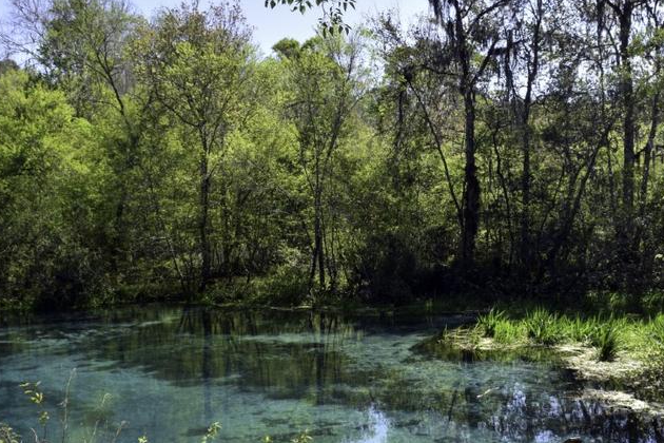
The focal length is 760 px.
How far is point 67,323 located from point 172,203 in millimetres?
6471

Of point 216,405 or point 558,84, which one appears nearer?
point 216,405

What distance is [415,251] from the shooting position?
76.8 ft

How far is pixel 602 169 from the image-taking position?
2224cm

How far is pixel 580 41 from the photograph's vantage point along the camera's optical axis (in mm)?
21660

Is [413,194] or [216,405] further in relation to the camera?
[413,194]

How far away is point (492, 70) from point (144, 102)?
40.7 ft

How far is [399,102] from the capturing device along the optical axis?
24186 mm

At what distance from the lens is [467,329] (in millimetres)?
18003

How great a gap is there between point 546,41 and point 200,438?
640 inches

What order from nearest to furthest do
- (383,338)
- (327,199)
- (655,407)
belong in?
(655,407), (383,338), (327,199)

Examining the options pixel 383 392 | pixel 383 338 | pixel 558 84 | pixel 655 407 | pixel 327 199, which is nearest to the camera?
pixel 655 407

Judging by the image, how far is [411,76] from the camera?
23761 mm

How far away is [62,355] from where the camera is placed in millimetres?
16944

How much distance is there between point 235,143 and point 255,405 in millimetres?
15343

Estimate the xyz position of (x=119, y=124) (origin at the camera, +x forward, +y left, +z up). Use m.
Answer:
(27.58, 7.50, 3.42)

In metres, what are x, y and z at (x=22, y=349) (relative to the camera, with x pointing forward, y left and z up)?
(17.98, 7.08, -2.94)

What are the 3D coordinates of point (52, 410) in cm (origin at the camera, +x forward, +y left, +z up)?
(1180, 421, -286)

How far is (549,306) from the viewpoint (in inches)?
794

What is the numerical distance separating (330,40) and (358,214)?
5.64 meters

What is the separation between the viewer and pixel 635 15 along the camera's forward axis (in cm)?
2234

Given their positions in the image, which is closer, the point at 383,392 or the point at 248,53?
the point at 383,392

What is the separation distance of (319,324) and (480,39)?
32.0 ft
